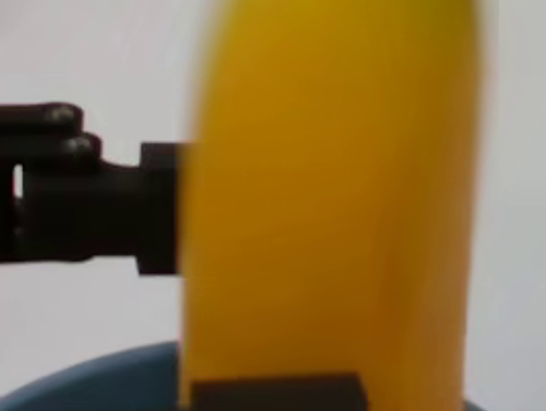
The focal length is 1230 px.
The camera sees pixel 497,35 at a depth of 46.1 cm.
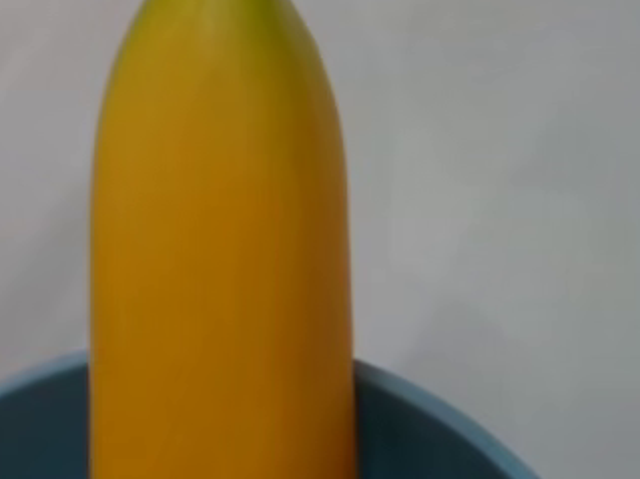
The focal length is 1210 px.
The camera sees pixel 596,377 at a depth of 24.6 cm.
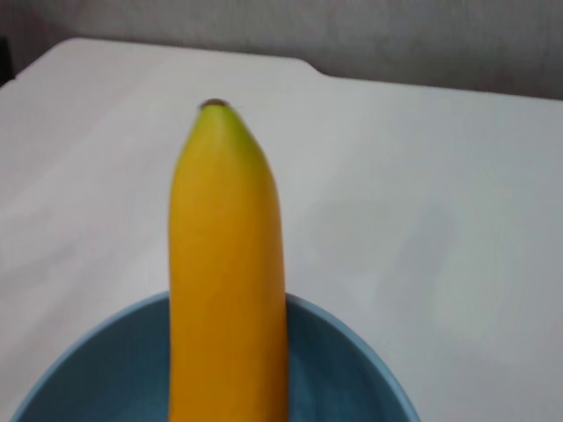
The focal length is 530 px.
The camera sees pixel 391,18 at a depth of 46.9 cm.
